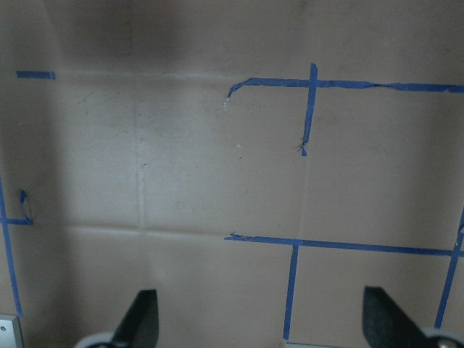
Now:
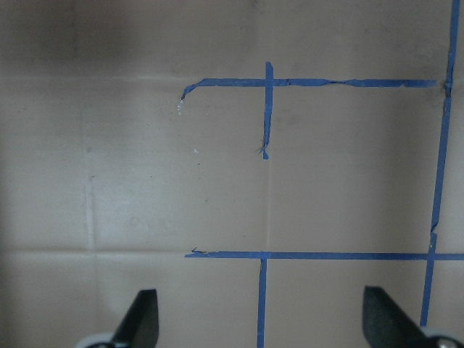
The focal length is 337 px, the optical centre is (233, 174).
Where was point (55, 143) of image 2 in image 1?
[111, 132]
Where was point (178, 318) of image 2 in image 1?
[216, 291]
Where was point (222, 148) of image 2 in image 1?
[264, 144]
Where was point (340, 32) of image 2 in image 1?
[387, 35]
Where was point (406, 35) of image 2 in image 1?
[455, 40]
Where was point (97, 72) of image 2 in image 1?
[150, 69]
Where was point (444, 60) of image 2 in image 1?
out of view
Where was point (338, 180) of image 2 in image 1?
[372, 179]
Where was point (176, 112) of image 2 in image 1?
[222, 109]
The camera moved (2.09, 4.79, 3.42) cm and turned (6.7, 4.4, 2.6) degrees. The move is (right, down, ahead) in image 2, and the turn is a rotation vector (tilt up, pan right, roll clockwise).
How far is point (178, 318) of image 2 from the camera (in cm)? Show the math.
Match in image 1: (216, 291)
Lens distortion: small
Without the rotation = (216, 291) rotated by (-6.7, -4.4, -2.6) degrees = (195, 339)
Disparity in y = 339 − 318 = 21 px
Pixels from centre = 339 − 174 = 165 px
Depth = (focal length × move down − pixels from centre × move ahead) ÷ disparity = (337 × 4.79 − 165 × 3.42) ÷ 21 = (1614.23 − 564.3) ÷ 21 = 1049.93 ÷ 21 = 50.0 cm
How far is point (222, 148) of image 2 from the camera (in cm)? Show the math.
Match in image 1: (264, 144)
Lens distortion: small
Without the rotation = (264, 144) rotated by (-6.7, -4.4, -2.6) degrees = (237, 183)
Disparity in y = 183 − 148 = 35 px
Pixels from centre = 183 − 174 = 9 px
Depth = (focal length × move down − pixels from centre × move ahead) ÷ disparity = (337 × 4.79 − 9 × 3.42) ÷ 35 = (1614.23 − 30.78) ÷ 35 = 1583.45 ÷ 35 = 45.2 cm
